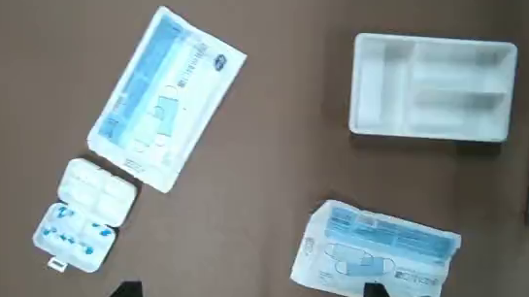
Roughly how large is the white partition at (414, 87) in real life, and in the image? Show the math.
Actual size: about 24.0 cm
Edge pixels: (350, 83), (513, 94)
Size in the image = sqrt((513 - 350)^2 + (94 - 83)^2) = 163 px
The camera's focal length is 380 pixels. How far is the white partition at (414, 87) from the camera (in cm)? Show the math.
Distance from the camera = focal length * actual size / size in the image = 380 * 24.0 / 163 = 56.0 cm
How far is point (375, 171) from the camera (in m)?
0.591
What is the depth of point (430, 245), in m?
0.591
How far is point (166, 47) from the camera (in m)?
0.565
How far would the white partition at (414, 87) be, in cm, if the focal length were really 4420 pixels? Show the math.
Distance from the camera = focal length * actual size / size in the image = 4420 * 24.0 / 163 = 650.8 cm
